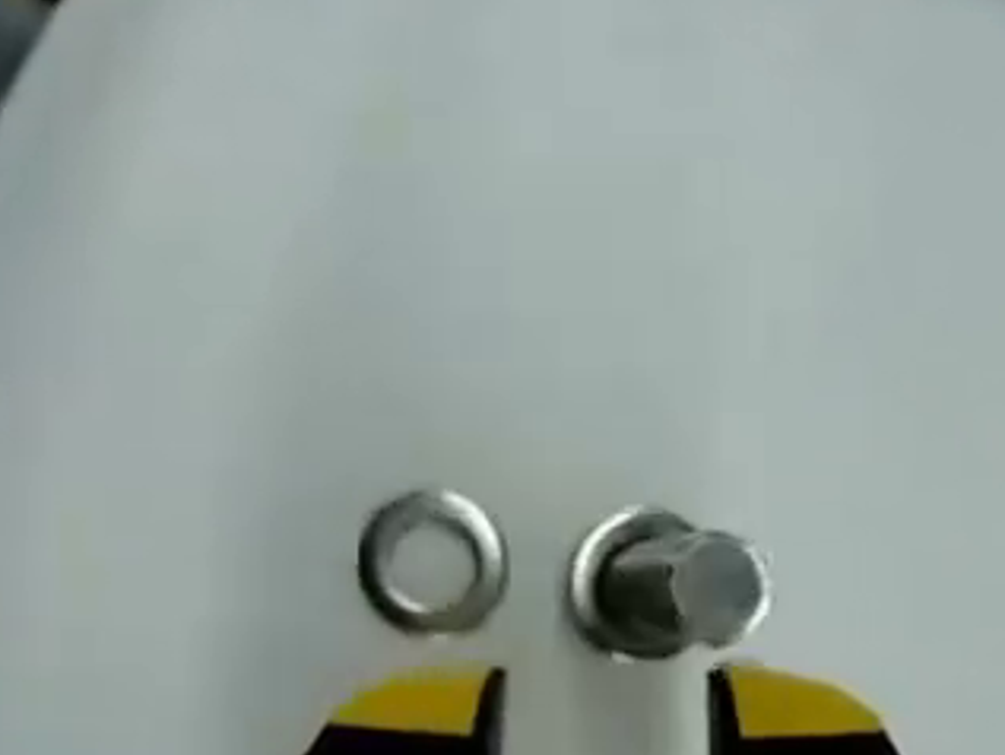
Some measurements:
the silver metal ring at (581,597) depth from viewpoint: 16 cm
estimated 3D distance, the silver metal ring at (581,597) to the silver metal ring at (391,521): 5 cm
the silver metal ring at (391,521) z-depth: 16 cm
